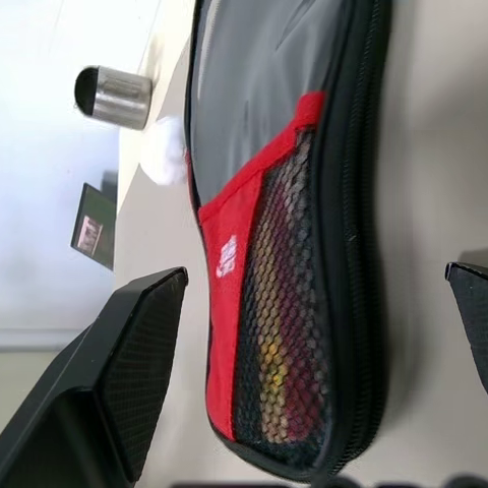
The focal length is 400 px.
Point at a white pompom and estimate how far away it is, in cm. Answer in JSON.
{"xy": [162, 153], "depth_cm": 32.5}
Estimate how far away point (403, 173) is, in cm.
11.9
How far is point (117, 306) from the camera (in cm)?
7.4
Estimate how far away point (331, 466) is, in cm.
10.8
